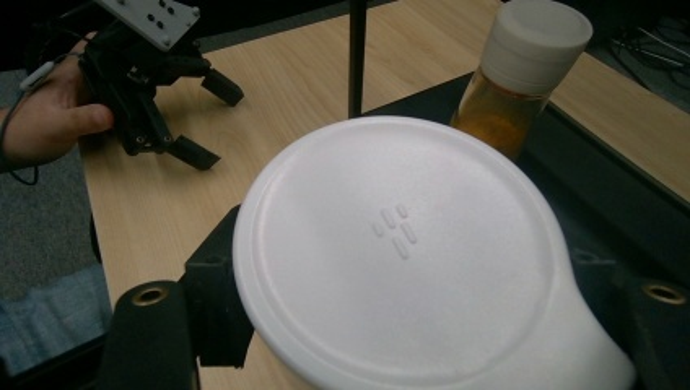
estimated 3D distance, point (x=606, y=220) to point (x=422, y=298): 0.312m
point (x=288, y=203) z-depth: 0.077m
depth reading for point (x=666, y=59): 1.532m
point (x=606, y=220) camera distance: 0.297m
